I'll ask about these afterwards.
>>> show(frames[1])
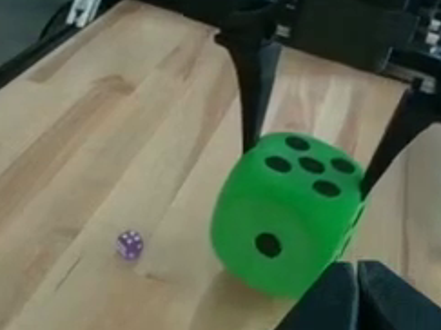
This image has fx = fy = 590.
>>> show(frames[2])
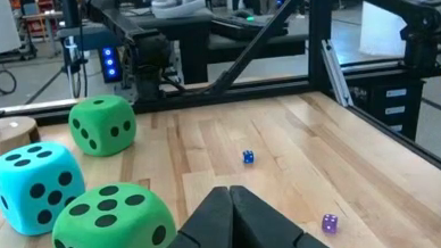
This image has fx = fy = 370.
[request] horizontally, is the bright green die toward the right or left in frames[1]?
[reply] right
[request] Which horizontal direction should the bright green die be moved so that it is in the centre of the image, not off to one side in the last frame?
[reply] right
